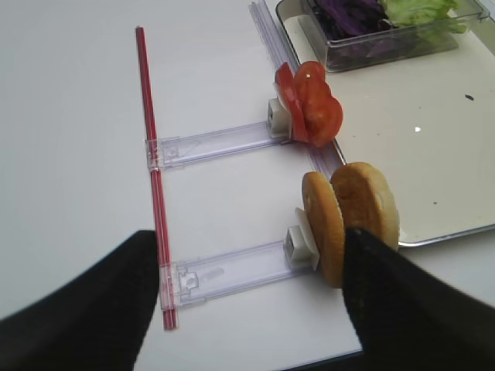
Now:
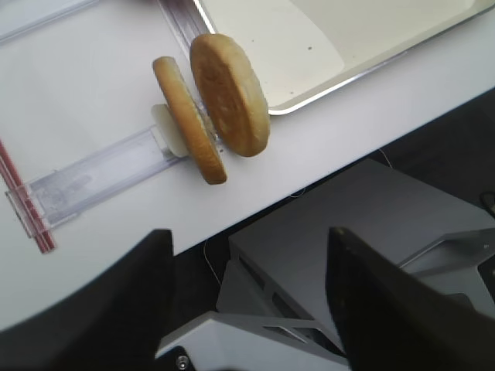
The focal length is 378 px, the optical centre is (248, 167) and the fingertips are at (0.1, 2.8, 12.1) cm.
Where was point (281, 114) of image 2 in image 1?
[406, 247]
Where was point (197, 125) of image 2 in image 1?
[337, 214]
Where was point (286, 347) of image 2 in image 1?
out of view
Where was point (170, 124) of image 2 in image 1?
[306, 226]
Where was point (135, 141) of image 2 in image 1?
[268, 248]
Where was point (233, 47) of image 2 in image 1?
[372, 168]
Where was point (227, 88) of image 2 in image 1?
[362, 200]
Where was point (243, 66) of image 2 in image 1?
[381, 180]
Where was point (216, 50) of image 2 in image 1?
[358, 169]
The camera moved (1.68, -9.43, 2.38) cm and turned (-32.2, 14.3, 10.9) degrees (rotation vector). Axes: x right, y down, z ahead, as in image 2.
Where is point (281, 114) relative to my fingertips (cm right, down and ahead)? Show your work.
Same point in image 1: (406, 247)
Lens distortion: small
Corrected for the turn = (406, 247) rotated by (32.2, -14.3, -10.9) degrees = (299, 7)
Shift in y = 7 − 114 = -107 px
Pixels from centre = 7 − 167 = -160 px
Depth = (focal length × move down − pixels from centre × move ahead) ÷ shift = (378 × (-9.43) − (-160) × 2.38) ÷ (-107) = (-3564.54 − (-380.8)) ÷ (-107) = -3183.74 ÷ (-107) = 29.8 cm
Right of the camera = (x − centre x) × depth ÷ focal length = (281 − 248) × 29.8 ÷ 378 = 2.6 cm
Down from the camera = (y − centre y) × depth ÷ focal length = (114 − 167) × 29.8 ÷ 378 = -4.2 cm
Offset = (right, down, depth) − fingertips = (2.6, -4.2, 29.8) − (0.1, 2.8, 12.1) = (2.5, -7.0, 17.7) cm
Would the fingertips close on that exact spot? no
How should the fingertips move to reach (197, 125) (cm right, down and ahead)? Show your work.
Same point in image 1: (337, 214)
Lens distortion: small
Corrected for the turn = (337, 214) rotated by (32.2, -14.3, -10.9) degrees = (229, -19)
Shift in y = -19 − 125 = -144 px
Pixels from centre = -19 − 167 = -186 px
Depth = (focal length × move down − pixels from centre × move ahead) ÷ shift = (378 × (-9.43) − (-186) × 2.38) ÷ (-144) = (-3564.54 − (-442.68)) ÷ (-144) = -3121.86 ÷ (-144) = 21.7 cm
Right of the camera = (x − centre x) × depth ÷ focal length = (197 − 248) × 21.7 ÷ 378 = -2.9 cm
Down from the camera = (y − centre y) × depth ÷ focal length = (125 − 167) × 21.7 ÷ 378 = -2.4 cm
Offset = (right, down, depth) − fingertips = (-2.9, -2.4, 21.7) − (0.1, 2.8, 12.1) = (-3.0, -5.2, 9.6) cm
Would the fingertips close on that exact spot? no
